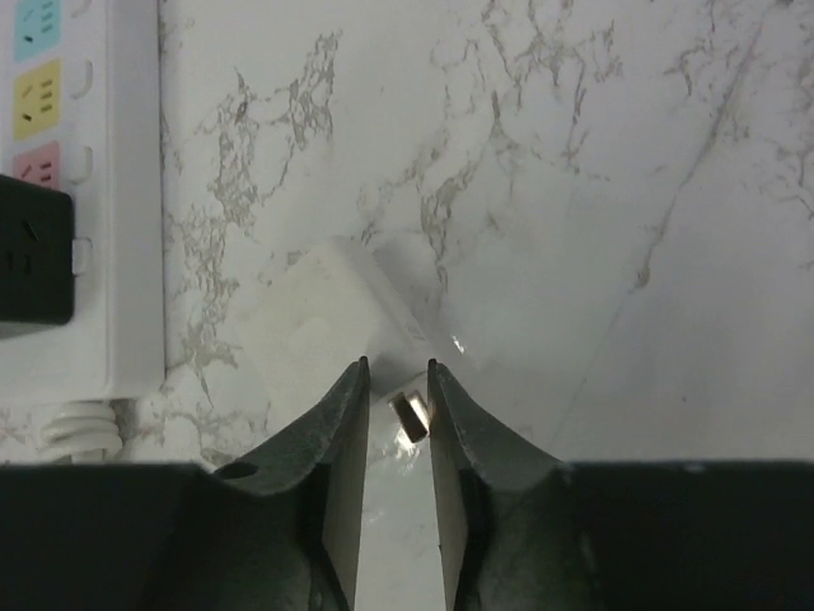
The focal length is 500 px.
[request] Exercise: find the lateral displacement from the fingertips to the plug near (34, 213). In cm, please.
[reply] Estimate: 14.8 centimeters to the left.
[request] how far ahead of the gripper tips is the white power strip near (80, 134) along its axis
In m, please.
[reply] About 0.123 meters.
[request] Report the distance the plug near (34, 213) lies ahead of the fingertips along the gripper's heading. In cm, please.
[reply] Still 7.9 centimeters.
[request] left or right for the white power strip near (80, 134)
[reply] Left, I think.
